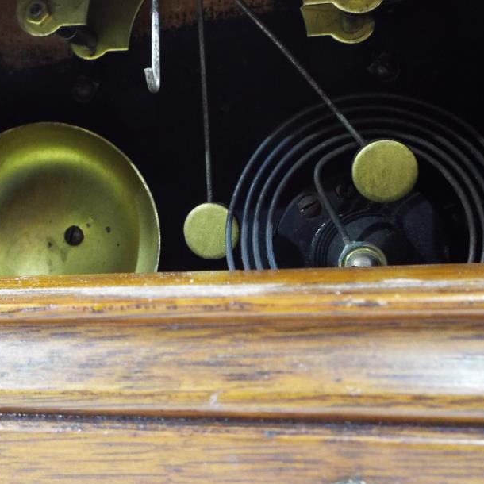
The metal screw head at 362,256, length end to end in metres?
Looks like 0.013 metres.
